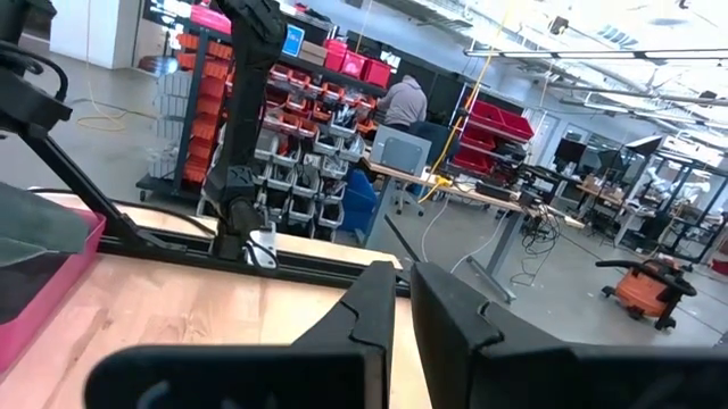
Along the viewing axis, pixel 662,97 lies beyond pixel 192,310 by 4.31 m.
Looking at pixel 575,84 and pixel 491,280, what sits nearer the lens is pixel 491,280.
Judging by eye, pixel 623,218 is 5.06 m from the camera.
Judging by eye, pixel 573,182 is 4.86 m from the camera.
The camera sees pixel 375,35 at a depth of 4.73 m.
